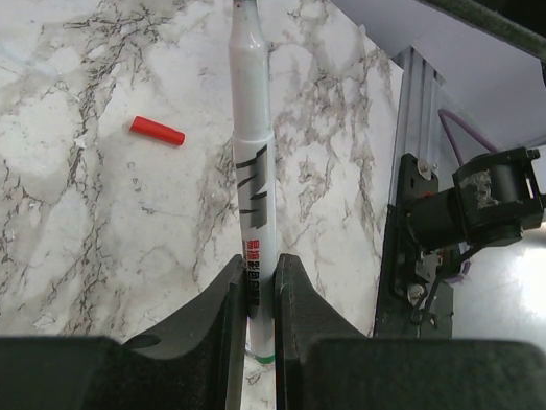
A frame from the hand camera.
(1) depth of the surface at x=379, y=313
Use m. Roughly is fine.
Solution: 0.42
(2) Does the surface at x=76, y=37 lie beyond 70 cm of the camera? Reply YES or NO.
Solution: NO
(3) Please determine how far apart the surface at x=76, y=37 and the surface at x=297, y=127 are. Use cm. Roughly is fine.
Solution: 21
